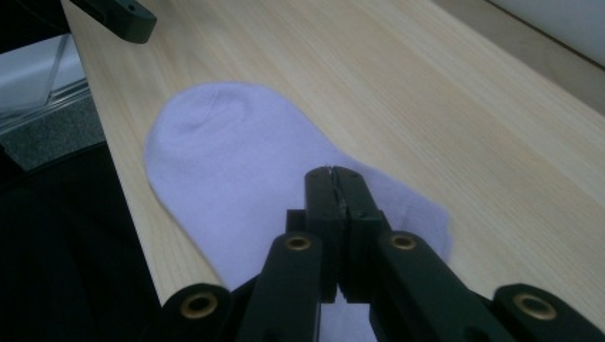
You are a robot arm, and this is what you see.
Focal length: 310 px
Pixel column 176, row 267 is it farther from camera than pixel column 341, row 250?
Yes
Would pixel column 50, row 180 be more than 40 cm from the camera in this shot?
No
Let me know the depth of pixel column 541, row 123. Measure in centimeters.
Pixel column 541, row 123 is at a depth of 16.7 cm.
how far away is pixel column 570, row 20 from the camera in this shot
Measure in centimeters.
Relative to the camera, pixel column 570, row 20 sits at a depth of 18.0 cm.
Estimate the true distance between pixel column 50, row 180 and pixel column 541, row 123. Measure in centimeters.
In the real scene, pixel column 50, row 180 and pixel column 541, row 123 are separated by 40.2 cm, point to point.
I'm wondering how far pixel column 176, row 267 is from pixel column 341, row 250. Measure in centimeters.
The straight-line distance between pixel column 341, row 250 and pixel column 176, row 267 is 9.5 cm.
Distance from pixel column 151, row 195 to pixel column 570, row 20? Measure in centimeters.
In the real scene, pixel column 570, row 20 and pixel column 151, row 195 are separated by 25.4 cm, point to point.
